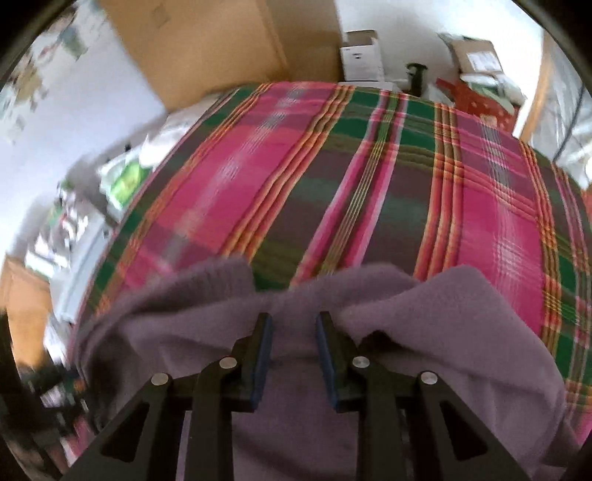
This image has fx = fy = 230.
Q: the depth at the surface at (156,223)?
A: 225 mm
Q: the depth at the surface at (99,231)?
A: 535 mm
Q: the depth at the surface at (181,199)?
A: 230 mm
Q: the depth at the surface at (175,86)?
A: 727 mm
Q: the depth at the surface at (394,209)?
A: 163 mm
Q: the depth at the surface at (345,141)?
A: 206 mm
